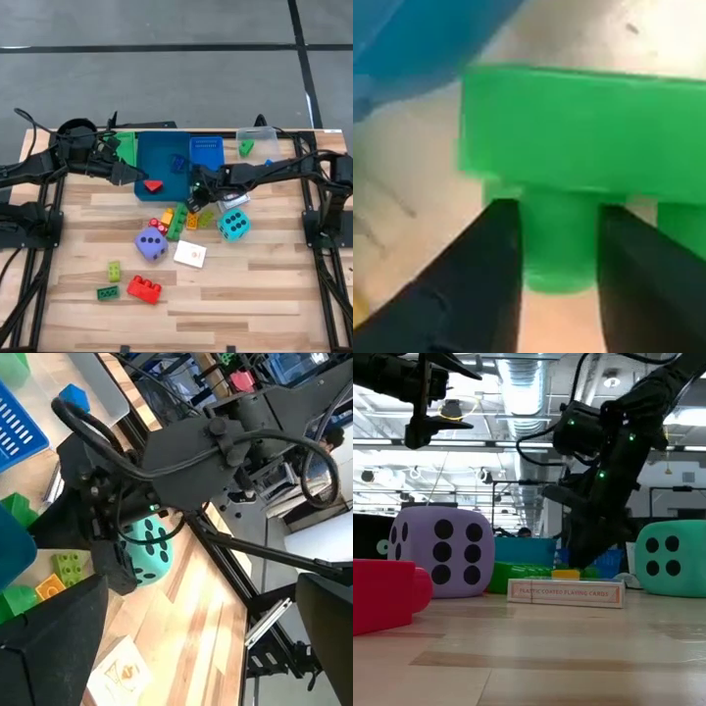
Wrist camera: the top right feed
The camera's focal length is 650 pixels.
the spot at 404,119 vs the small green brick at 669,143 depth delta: 4 centimeters.
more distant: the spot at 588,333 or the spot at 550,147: The spot at 588,333.
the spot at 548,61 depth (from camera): 14 centimeters.
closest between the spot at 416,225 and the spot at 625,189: The spot at 625,189.
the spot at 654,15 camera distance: 13 centimeters.
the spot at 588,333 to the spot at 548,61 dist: 6 centimeters.
